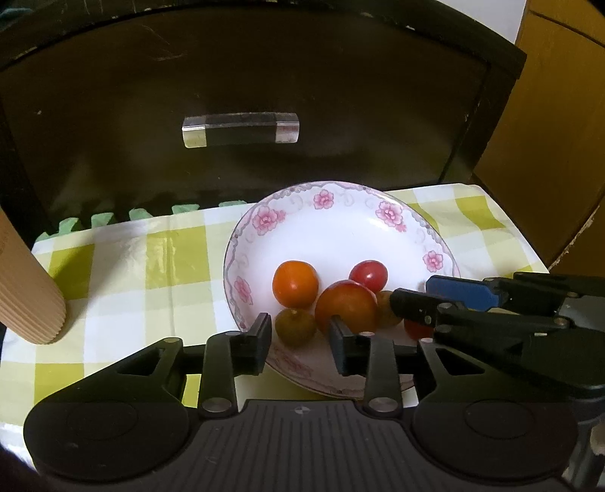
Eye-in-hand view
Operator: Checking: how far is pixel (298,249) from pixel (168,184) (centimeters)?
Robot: Just about 13.6 cm.
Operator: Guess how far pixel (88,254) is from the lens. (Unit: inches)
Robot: About 8.3 in.
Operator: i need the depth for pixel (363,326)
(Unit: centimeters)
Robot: Around 17.2 cm.
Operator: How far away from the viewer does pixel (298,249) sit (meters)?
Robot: Pixel (298,249) sits about 0.238 m away.
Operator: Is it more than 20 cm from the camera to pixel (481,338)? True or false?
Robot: false
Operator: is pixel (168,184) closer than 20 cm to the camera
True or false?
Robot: false
